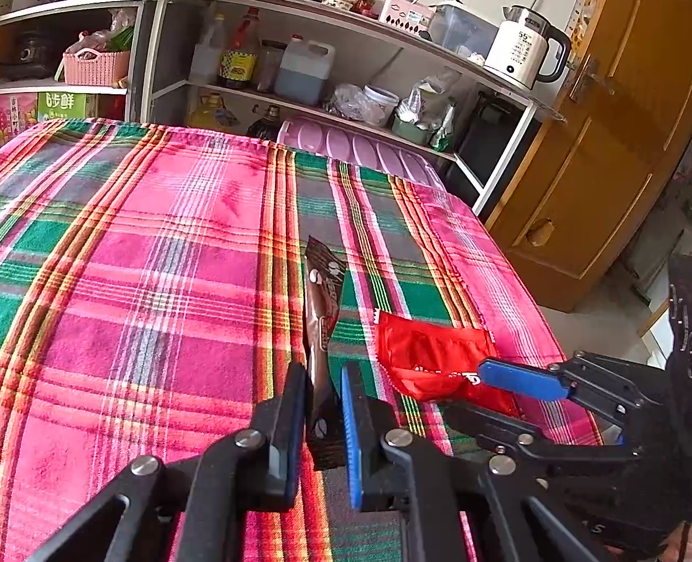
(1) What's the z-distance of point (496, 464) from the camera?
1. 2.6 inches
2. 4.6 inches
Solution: 1
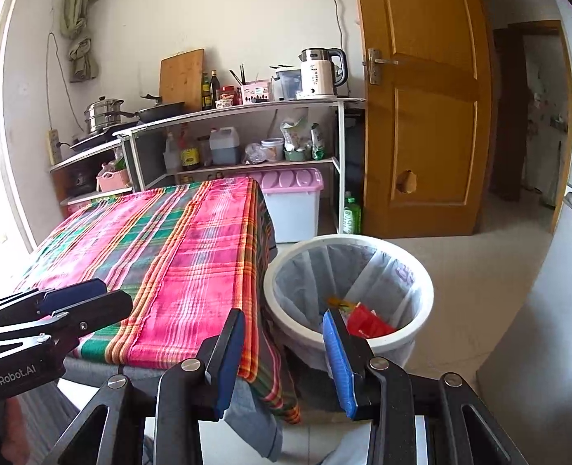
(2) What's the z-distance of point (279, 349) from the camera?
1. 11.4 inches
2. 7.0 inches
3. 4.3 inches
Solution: 1
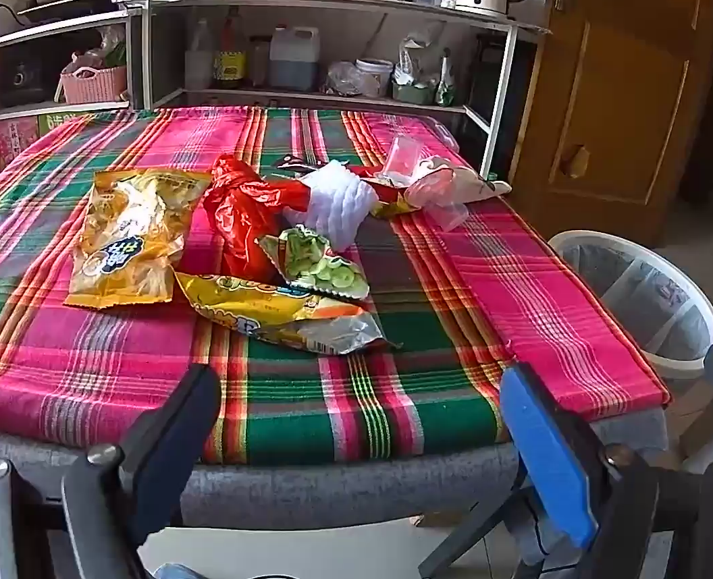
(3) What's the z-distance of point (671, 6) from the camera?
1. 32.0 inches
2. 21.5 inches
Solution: 1
